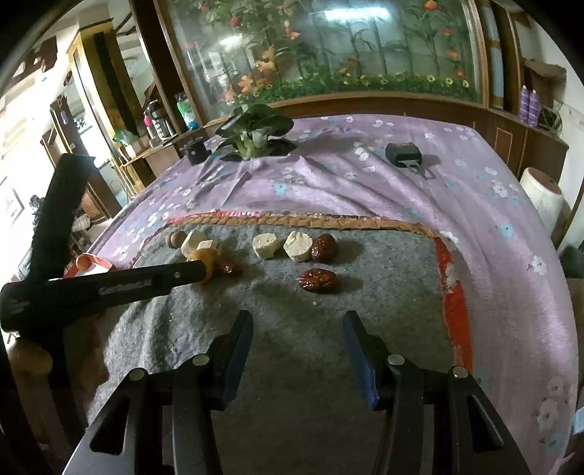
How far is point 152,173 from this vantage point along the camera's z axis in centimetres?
184.0

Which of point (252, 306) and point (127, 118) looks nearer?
point (252, 306)

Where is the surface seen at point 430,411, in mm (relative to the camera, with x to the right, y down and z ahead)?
(84, 94, 96)

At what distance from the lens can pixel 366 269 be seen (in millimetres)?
181

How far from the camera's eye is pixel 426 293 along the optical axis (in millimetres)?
150

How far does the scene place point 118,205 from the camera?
290.1 centimetres

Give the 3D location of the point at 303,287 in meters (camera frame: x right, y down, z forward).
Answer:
(0.007, 0.022, 0.178)

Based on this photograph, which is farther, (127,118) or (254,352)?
(127,118)

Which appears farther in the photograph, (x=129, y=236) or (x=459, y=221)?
(x=129, y=236)

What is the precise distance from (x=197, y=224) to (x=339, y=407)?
0.271 meters

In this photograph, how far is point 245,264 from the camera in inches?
8.62

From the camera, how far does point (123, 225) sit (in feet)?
1.358

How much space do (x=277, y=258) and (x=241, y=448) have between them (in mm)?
167

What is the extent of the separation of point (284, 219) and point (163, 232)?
197 millimetres

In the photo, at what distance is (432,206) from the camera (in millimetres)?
215

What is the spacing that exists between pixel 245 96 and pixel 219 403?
1.516 m

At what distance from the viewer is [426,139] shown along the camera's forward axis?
34.4 cm

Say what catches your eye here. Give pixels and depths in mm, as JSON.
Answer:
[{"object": "red date", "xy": [317, 280], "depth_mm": 173}, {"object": "orange", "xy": [206, 263], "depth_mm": 203}]
